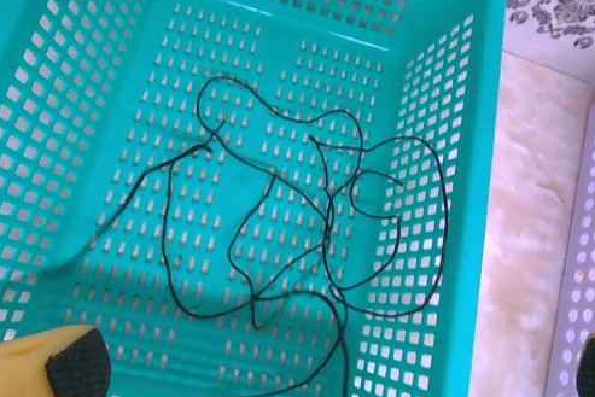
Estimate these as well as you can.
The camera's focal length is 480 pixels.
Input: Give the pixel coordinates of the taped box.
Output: I don't see any taped box in this image.
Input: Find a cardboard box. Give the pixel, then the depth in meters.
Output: I can't see the cardboard box here.
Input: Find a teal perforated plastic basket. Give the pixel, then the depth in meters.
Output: (58, 92), 0.265m
